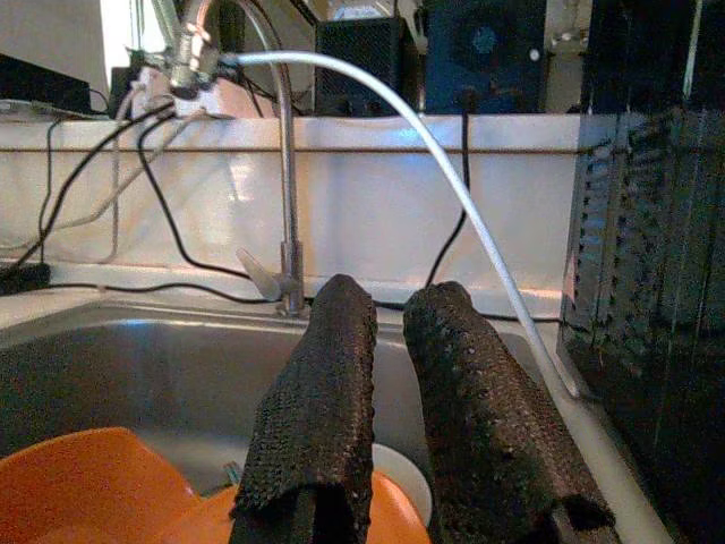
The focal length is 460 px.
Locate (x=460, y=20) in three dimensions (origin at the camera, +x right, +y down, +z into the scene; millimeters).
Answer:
(119, -289, 532)

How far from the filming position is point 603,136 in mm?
319

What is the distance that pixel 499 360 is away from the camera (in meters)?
0.071

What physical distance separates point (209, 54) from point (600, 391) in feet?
1.185

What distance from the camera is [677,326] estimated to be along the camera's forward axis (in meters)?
0.202

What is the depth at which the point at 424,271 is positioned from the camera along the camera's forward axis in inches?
21.92

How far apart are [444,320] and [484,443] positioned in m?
0.026

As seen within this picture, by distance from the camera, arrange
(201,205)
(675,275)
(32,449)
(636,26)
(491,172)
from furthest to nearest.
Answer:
(201,205) > (491,172) > (32,449) > (636,26) > (675,275)

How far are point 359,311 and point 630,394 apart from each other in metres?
0.229

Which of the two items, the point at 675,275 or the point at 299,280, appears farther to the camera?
the point at 299,280

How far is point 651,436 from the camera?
0.726ft

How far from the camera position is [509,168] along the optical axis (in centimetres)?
50.9

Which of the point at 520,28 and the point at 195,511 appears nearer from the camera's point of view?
the point at 195,511

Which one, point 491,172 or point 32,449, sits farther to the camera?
point 491,172

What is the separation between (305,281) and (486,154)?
267 mm

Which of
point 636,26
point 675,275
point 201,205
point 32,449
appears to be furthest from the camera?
point 201,205

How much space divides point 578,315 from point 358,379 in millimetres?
341

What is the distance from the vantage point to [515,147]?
19.41 inches

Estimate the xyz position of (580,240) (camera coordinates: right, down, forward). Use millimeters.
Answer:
(178, -20, 362)

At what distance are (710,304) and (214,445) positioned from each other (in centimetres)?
51.3

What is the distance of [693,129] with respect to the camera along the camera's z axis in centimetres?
19.7

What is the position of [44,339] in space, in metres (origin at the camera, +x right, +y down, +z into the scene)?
(-0.338, 0.079, 0.481)

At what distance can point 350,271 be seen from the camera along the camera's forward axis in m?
0.581
